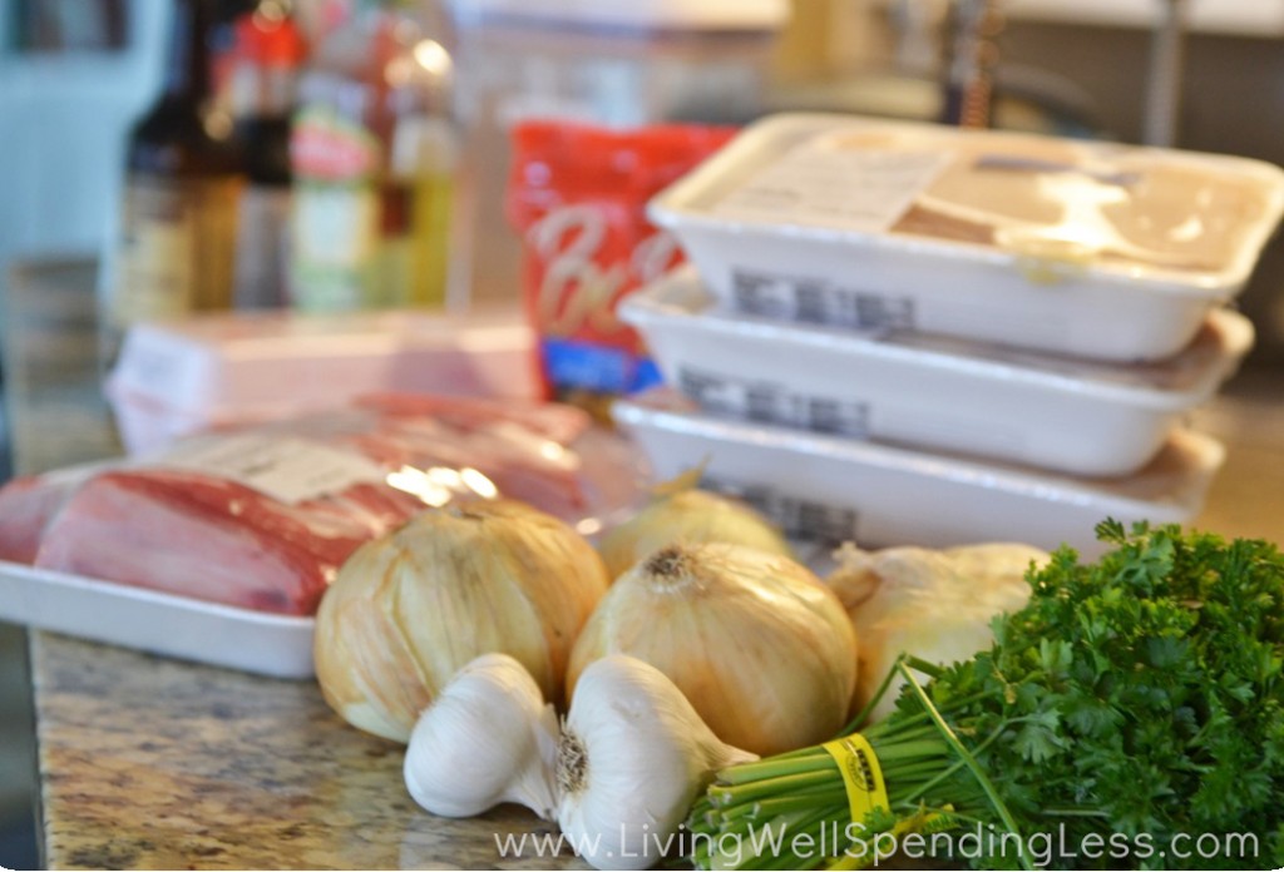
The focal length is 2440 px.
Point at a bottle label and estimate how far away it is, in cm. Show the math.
Location: (334, 213)
Endpoints: (329, 108), (336, 308)
Size in pixels = √((336 − 329)² + (308 − 108)²) = 200 px
Physical size ≈ 9.5 cm
Depth = focal length × physical size ÷ size in pixels = 2440 × 9.5 ÷ 200 = 115.9 cm
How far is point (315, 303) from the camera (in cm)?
117.4
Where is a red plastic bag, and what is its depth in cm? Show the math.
Location: (594, 241)
Endpoints: (574, 400), (607, 130)
Size in pixels = √((607 − 574)² + (400 − 130)²) = 272 px
Physical size ≈ 12.1 cm
Depth = focal length × physical size ÷ size in pixels = 2440 × 12.1 ÷ 272 = 108.5 cm
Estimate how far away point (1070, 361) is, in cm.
85.5
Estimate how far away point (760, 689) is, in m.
0.726
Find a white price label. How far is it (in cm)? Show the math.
Location: (836, 186)
Endpoints: (712, 207), (947, 166)
Size in pixels = √((947 − 712)² + (207 − 166)²) = 239 px
Physical size ≈ 8.8 cm
Depth = focal length × physical size ÷ size in pixels = 2440 × 8.8 ÷ 239 = 89.8 cm
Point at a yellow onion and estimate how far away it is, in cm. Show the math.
Location: (450, 608)
Endpoints: (317, 669), (589, 546)
Size in pixels = √((589 − 317)² + (669 − 546)²) = 299 px
Physical size ≈ 9.4 cm
Depth = focal length × physical size ÷ size in pixels = 2440 × 9.4 ÷ 299 = 76.7 cm
